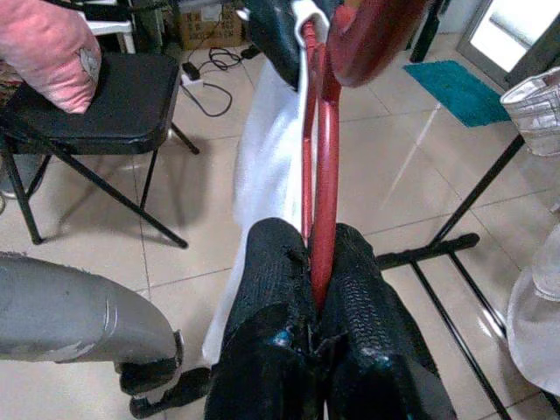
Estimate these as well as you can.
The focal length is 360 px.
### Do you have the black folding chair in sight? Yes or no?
yes

